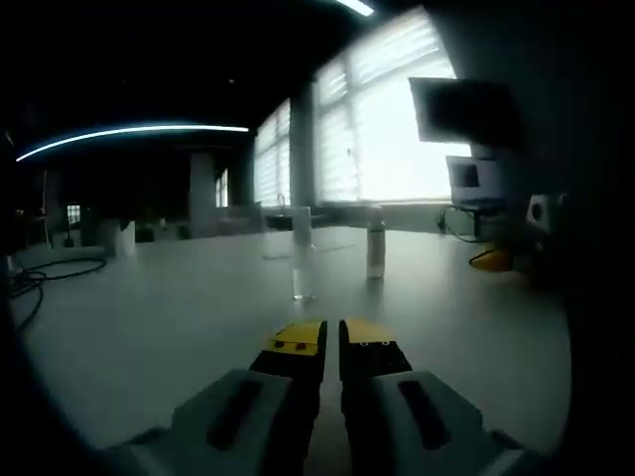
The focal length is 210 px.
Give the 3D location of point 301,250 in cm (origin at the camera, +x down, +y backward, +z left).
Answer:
(2.7, -26.6, 2.9)

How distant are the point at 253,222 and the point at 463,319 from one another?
1153 millimetres

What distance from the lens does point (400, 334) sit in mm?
176

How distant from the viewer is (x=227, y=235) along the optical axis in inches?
42.89

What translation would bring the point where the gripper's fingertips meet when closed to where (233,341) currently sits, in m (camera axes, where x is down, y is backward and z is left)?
(0.057, -0.044, 0.083)

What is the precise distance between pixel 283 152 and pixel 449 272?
3.189m

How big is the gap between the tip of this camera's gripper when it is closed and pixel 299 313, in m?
0.123

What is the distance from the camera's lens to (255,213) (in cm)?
119.4

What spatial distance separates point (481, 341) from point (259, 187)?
4245 mm

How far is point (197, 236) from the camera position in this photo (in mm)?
990

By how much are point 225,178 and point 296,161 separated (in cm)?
254.6

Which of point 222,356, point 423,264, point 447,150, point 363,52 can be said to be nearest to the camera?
point 222,356

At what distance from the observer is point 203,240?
929mm

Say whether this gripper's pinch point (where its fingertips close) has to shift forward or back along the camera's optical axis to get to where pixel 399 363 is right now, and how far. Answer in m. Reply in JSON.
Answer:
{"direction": "back", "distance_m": 0.055}

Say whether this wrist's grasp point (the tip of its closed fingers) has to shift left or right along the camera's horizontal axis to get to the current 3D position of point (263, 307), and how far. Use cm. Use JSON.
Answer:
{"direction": "left", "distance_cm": 7.4}

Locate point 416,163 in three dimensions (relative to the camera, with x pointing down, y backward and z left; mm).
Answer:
(-479, -1383, -671)

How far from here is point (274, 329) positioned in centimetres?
19.7

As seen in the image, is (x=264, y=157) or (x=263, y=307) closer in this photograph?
(x=263, y=307)

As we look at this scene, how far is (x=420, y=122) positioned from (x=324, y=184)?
1.547 meters

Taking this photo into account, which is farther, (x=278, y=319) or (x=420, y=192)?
(x=420, y=192)

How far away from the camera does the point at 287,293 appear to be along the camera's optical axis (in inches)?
11.82

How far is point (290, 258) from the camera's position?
0.531 metres

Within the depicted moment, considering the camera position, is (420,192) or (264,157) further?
(264,157)

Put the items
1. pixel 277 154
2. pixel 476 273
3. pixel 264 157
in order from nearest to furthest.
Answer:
pixel 476 273, pixel 277 154, pixel 264 157

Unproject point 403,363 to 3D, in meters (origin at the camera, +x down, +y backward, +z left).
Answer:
(0.055, -0.069, -0.033)

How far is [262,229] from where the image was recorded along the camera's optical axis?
119.7 cm

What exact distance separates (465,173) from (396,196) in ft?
2.502
